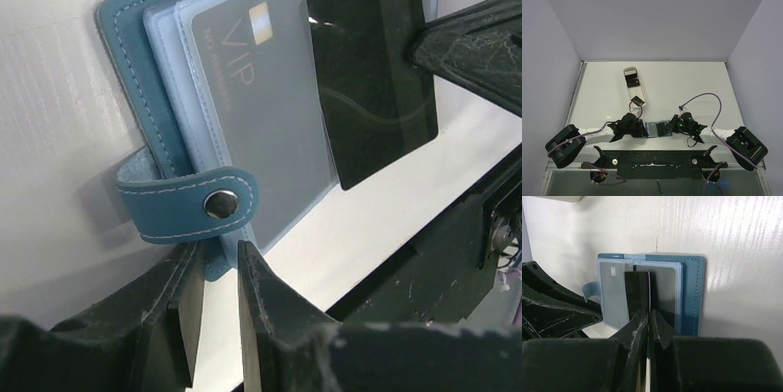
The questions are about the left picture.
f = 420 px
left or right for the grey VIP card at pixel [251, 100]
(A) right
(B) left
A
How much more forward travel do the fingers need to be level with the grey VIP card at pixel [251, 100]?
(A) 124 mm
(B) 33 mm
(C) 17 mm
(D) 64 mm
B
